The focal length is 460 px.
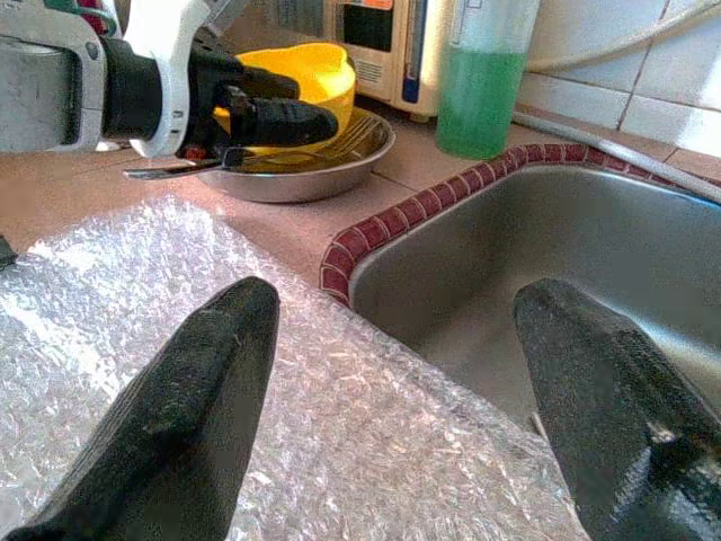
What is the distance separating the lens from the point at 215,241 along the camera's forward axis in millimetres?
226

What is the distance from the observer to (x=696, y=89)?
0.403 metres

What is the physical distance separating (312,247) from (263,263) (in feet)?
0.164

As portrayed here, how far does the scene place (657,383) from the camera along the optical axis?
0.208 feet

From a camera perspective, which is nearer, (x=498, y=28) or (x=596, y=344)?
(x=596, y=344)

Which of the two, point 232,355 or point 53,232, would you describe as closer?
point 232,355

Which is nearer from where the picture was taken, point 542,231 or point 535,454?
point 535,454

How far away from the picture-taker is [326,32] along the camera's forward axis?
0.424 m

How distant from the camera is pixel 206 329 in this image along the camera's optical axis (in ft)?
0.243

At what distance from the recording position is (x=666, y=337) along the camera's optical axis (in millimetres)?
404

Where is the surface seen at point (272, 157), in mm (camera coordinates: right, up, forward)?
(-57, 68, 290)

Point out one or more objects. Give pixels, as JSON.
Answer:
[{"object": "shallow steel dish", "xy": [305, 168]}]

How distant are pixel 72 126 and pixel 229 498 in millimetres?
184

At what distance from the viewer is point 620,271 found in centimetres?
41.5

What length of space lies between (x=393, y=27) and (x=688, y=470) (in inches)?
15.63

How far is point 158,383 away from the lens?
0.208 ft

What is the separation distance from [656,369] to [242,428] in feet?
0.213

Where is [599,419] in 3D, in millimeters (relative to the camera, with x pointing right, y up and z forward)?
(37, -24, 69)
